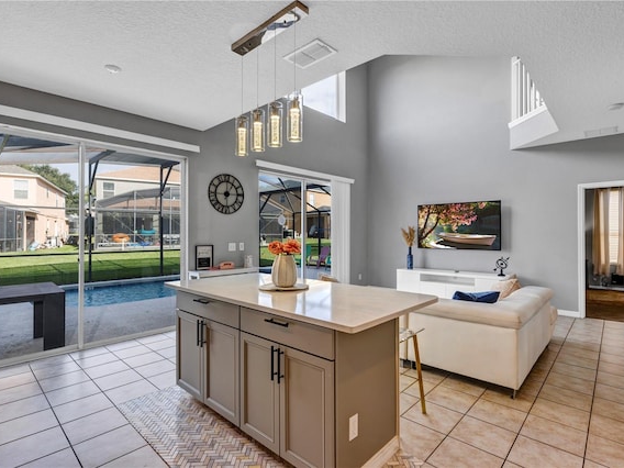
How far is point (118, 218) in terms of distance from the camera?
4.09m

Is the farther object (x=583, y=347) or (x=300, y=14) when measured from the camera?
(x=583, y=347)

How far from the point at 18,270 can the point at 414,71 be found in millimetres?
6968

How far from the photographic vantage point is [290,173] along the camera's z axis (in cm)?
583

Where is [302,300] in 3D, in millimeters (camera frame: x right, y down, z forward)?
(-54, 400, 2057)

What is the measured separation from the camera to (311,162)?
616 centimetres

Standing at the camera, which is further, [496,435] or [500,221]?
[500,221]

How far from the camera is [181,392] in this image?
9.17 feet

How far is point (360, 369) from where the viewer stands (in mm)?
1734

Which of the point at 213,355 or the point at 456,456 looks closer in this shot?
the point at 456,456

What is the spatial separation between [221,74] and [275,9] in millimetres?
1044

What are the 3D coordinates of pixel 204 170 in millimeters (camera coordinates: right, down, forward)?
(-1459, -864, 4712)

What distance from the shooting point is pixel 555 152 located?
17.0 ft

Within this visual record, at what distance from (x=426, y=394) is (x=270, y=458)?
1.36 m

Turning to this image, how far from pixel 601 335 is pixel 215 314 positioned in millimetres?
4611

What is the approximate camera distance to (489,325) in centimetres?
266

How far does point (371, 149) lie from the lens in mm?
7409

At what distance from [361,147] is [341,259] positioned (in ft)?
8.04

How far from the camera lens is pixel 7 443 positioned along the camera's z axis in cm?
216

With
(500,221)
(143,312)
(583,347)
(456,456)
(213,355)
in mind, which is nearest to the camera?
(456,456)

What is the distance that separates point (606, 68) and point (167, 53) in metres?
3.45

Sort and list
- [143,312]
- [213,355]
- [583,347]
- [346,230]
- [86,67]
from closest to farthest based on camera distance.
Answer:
[213,355]
[86,67]
[583,347]
[143,312]
[346,230]

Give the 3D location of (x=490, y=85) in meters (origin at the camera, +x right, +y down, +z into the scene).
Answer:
(3.06, -2.55, 5.78)
